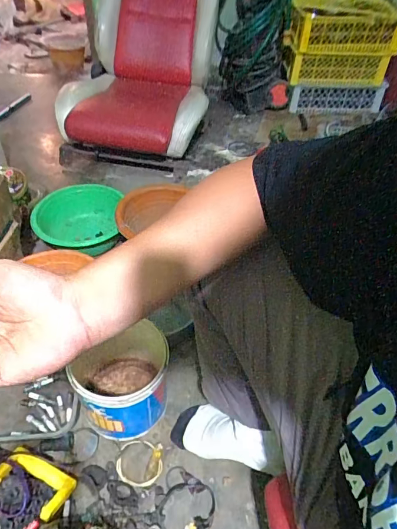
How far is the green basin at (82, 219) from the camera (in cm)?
116.6
